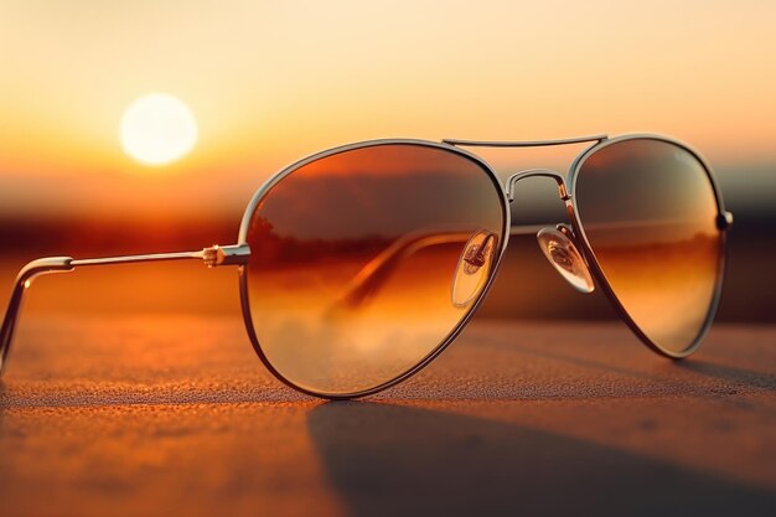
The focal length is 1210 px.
Q: what depth is the hinge seen at <226, 254> at
[cm] Round it.
A: 21 cm
Q: Is the separation between the gradient brown lens seen at <368, 262> and the camera under 55 cm?
A: yep
Q: how far away is the nose pad seen at <472, 268> from the camera in this shot
[cm] Round it.
A: 24 cm
Q: what's the real distance the hinge seen at <226, 254> to the nose pad seen at <472, 268>
[cm] Round it.
A: 6 cm
Q: Judging from the image, how far is the surface at <410, 264> from the gradient brown lens seen at <368, 262>, in cm? Round it.
A: 1 cm
Q: what is distance of the surface at <332, 329> to the camera
[cm] Round it.
A: 23 cm
